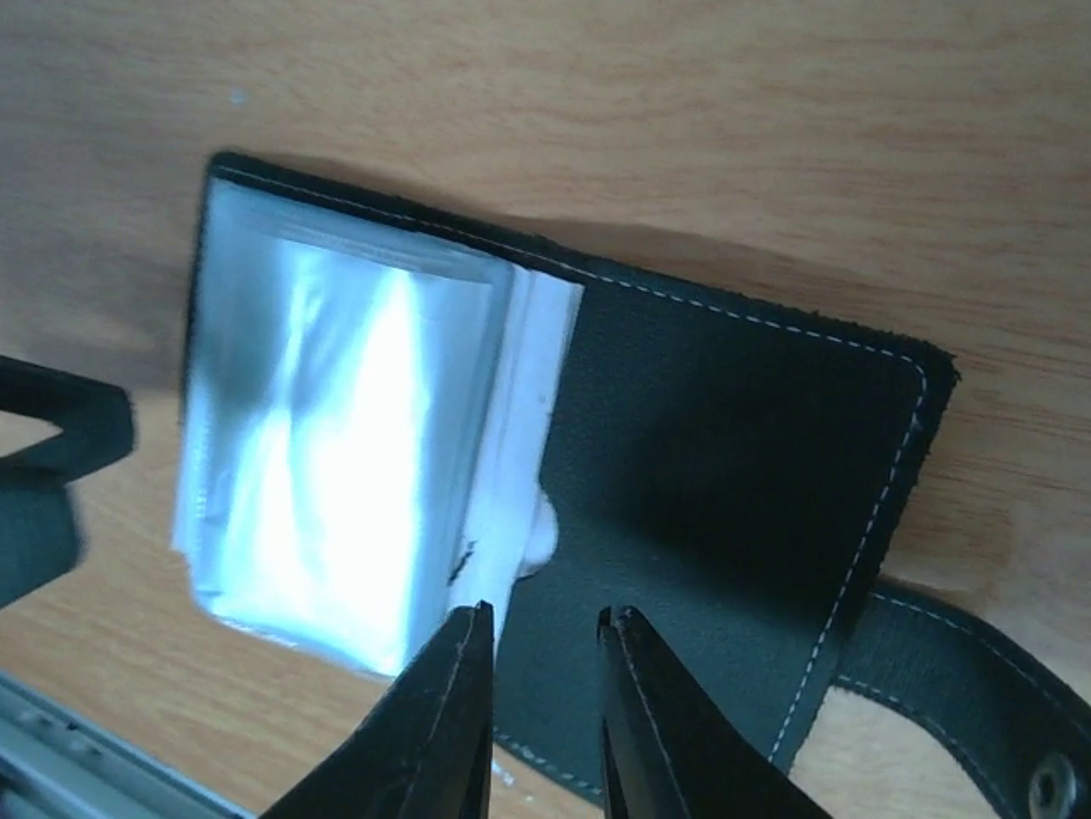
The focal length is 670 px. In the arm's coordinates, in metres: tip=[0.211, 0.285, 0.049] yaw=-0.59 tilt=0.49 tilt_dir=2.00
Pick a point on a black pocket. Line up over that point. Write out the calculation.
Black pocket: at (733, 463)
Spot straight below the gripper: (618, 555)
Gap right in the picture ≈ 0.020 m
Gap up in the picture ≈ 0.021 m
Picture right, in the arm's axes = (cos(yaw), sin(yaw)) = (cos(-0.59), sin(-0.59)) = (0.831, -0.556)
Picture up, in the arm's axes = (-sin(yaw), cos(yaw)) = (0.556, 0.831)
Move = gap right × picture right + gap up × picture up = 0.020 × (0.831, -0.556) + 0.021 × (0.556, 0.831) = (0.028, 0.006) m
Target = tip + move = (0.211, 0.285) + (0.028, 0.006) = (0.239, 0.291) m
Distance to move = √(0.028² + 0.006²) = 0.029 m
Already lined up (within 0.02 m)? 0.029 ≥ 0.02, so no
